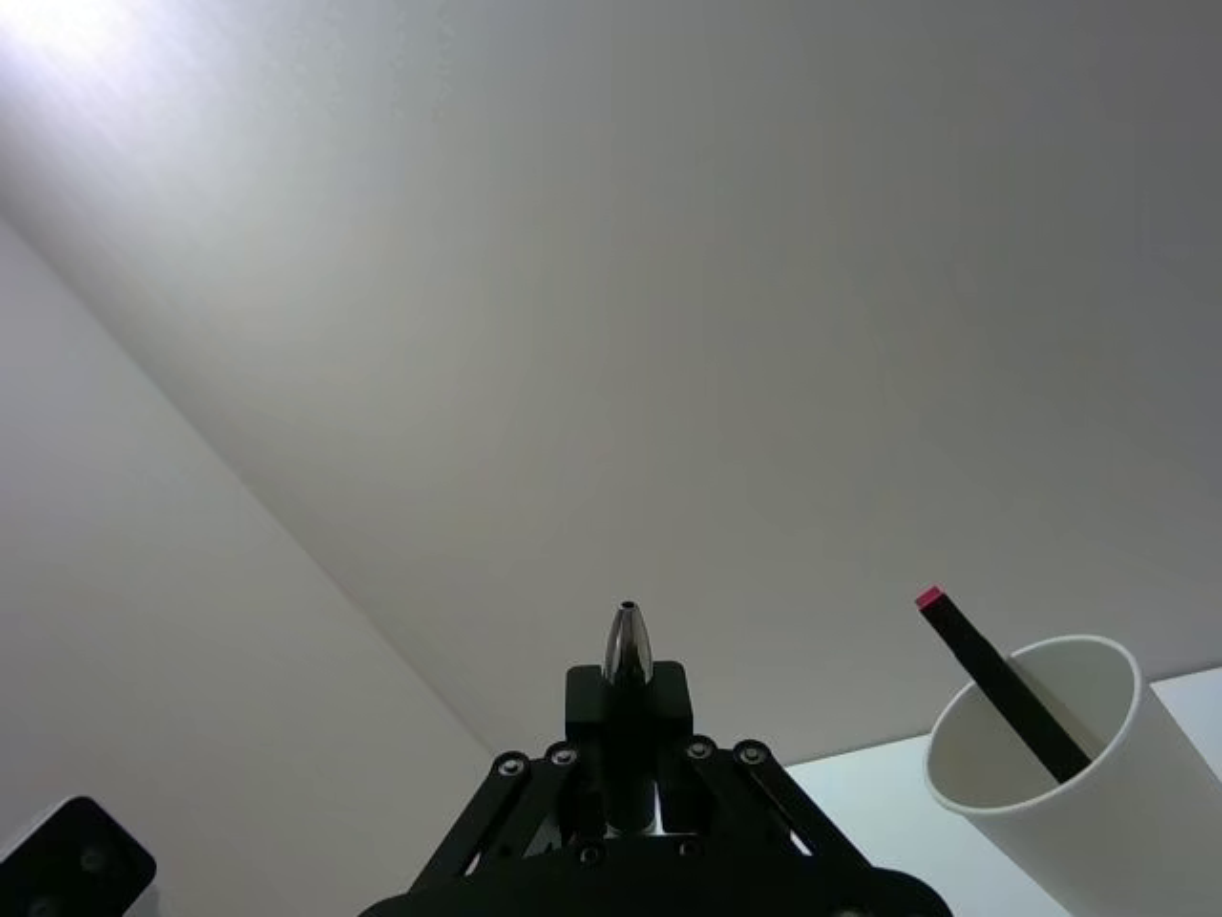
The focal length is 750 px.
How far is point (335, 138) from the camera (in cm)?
52.8
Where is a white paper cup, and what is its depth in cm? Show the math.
Pixel: (1121, 841)
Endpoints: (1011, 858), (1185, 737)
Apparent span = sqrt((1185 - 1011)^2 + (858 - 737)^2) = 212 px
Actual span ≈ 7.0 cm
Depth = focal length * actual span / apparent span = 750 * 7.0 / 212 = 24.8 cm
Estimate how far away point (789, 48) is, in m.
0.35
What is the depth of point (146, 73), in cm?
59.0
